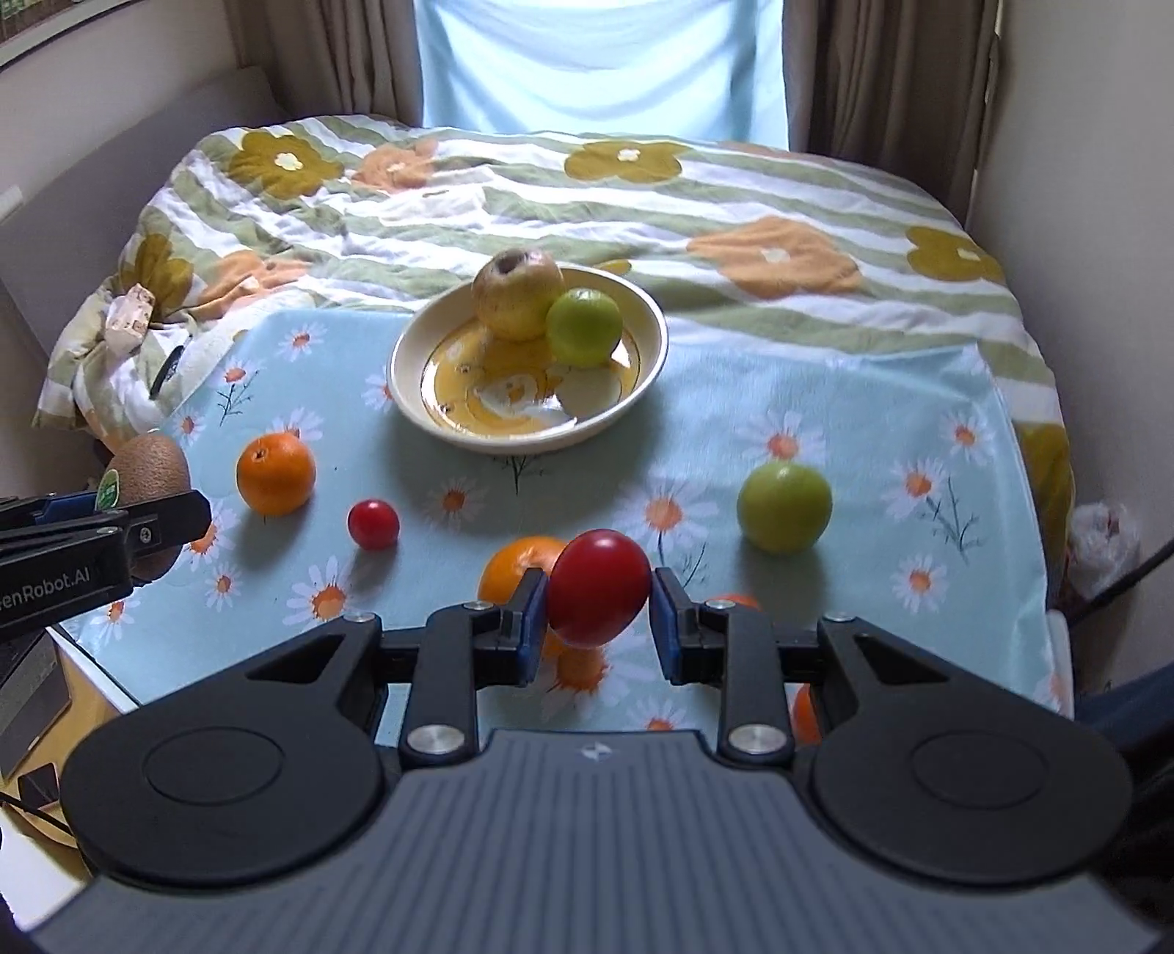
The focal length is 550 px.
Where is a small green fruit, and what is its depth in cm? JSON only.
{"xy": [585, 325], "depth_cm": 36.1}
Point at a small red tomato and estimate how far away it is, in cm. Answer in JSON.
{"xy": [373, 523], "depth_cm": 29.3}
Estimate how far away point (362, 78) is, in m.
1.27
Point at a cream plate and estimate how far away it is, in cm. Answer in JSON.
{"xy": [646, 308], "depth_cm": 39.0}
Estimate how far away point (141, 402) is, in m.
0.72
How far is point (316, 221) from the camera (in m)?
1.02
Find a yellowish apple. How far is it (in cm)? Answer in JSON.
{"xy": [518, 293], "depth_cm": 37.0}
